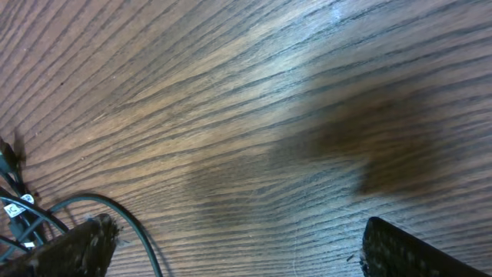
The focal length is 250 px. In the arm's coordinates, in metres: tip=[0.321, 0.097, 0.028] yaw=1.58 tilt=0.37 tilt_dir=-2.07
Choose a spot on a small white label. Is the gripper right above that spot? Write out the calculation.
Small white label: at (14, 211)
Where the gripper would land: (267, 188)
Error right in the image ≈ -0.220 m
Error up in the image ≈ -0.058 m
Image right, in the arm's axes = (cos(yaw), sin(yaw)) = (cos(1.58), sin(1.58)) = (-0.009, 1.000)
Image up, in the arm's axes = (-sin(yaw), cos(yaw)) = (-1.000, -0.009)
Move = error right · image right + error up · image up = -0.220 · (-0.009, 1.000) + (-0.058) · (-1.000, -0.009) = (0.060, -0.219) m
Goal = tip + move = (0.321, 0.097) + (0.060, -0.219) = (0.381, -0.122) m
Distance to move = √(0.060² + (-0.219)²) = 0.227 m
Lined up (within 0.02 m)? 0.227 ≥ 0.02, so no
